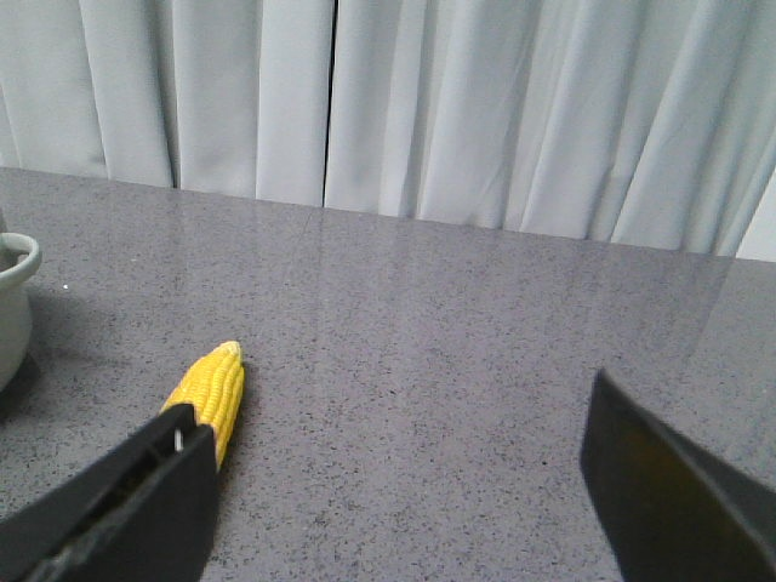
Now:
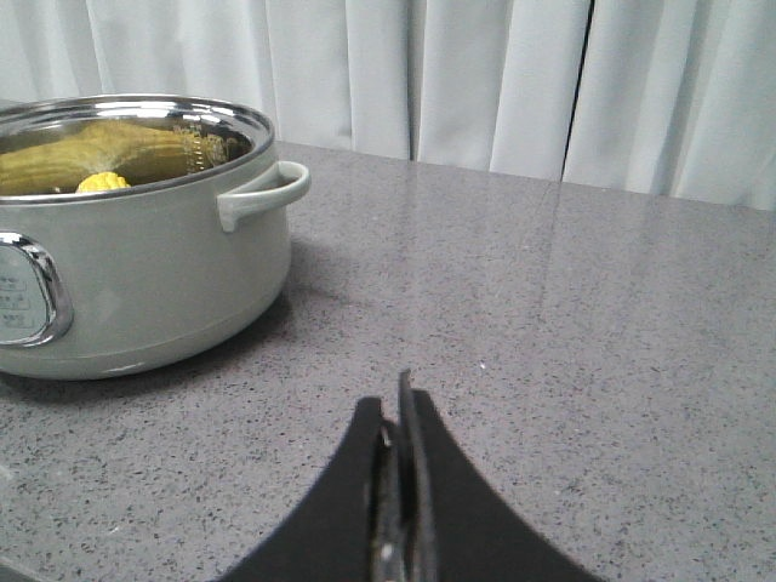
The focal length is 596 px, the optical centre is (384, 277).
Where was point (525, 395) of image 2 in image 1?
[282, 437]
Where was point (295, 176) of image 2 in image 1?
[24, 249]
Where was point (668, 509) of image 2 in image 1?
[395, 523]
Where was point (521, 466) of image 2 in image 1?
[275, 509]
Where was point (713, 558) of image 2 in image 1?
[427, 559]
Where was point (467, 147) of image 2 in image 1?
[231, 175]
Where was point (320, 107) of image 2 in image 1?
[66, 133]
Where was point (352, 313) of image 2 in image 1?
[107, 374]
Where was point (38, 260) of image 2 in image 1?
out of view
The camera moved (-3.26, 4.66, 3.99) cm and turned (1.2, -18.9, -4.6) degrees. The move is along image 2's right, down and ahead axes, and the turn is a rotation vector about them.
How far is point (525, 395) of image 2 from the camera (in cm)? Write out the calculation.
In image 1: (282, 437)
Lens distortion: small
Without the rotation = (282, 437) rotated by (-1.2, 18.9, 4.6) degrees = (467, 449)
Disparity in x = 467 - 525 = -58 px
Pixels from centre = 467 - 384 = 83 px
Depth = (focal length * move right - pixels from centre * move ahead) / disparity = (596 * (-3.26) - 83 * 3.99) / (-58) = (-1942.96 - 331.17) / (-58) = -2274.13 / (-58) = 39.2 cm
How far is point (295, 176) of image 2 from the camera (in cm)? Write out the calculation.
In image 1: (24, 249)
Lens distortion: small
Without the rotation = (24, 249) rotated by (-1.2, 18.9, 4.6) degrees = (257, 246)
Disparity in y = 246 - 176 = 70 px
Pixels from centre = 246 - 277 = -31 px
Depth = (focal length * move down - pixels from centre * move ahead) / disparity = (596 * 4.66 - (-31) * 3.99) / 70 = (2777.36 - (-123.69)) / 70 = 2901.05 / 70 = 41.4 cm
